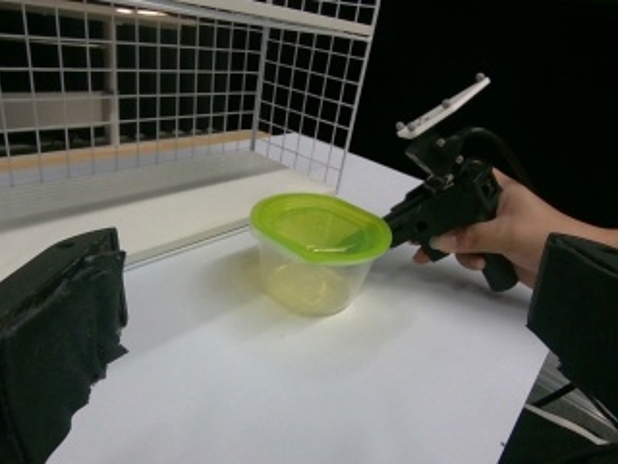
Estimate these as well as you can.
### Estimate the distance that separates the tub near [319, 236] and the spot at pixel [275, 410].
0.161 m

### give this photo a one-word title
container

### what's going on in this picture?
a hand holding a black gripper device reaches toward a clear plastic container with a green lid, next to a white wire rack.

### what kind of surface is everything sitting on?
it's a plain white tabletop.

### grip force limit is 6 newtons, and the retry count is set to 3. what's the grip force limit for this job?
the grip force limit is 6 newtons.

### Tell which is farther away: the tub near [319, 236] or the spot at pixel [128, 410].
The tub near [319, 236]

